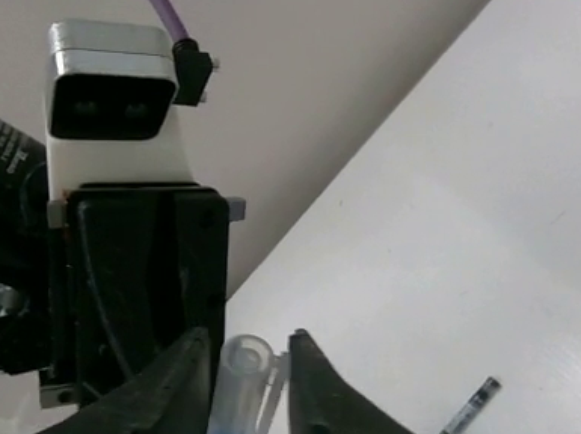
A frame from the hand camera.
[request] Quick check: how far is point (x=479, y=166) from point (x=65, y=323)? In mm, please. Number only.
[reply] 481
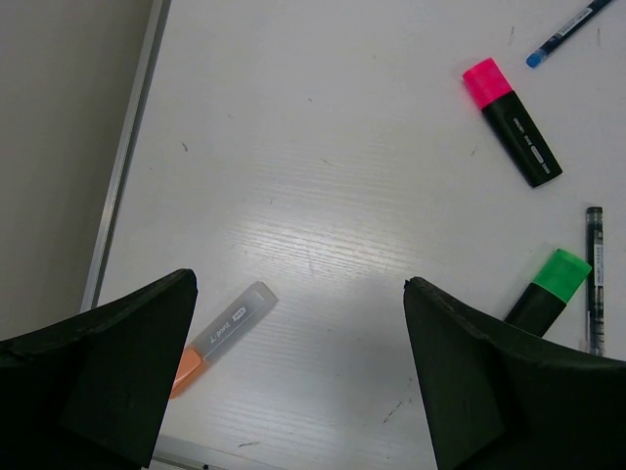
[request] Quick check: how far is point (x=529, y=185) from point (x=598, y=279)? In mm, please. Number only.
[reply] 83
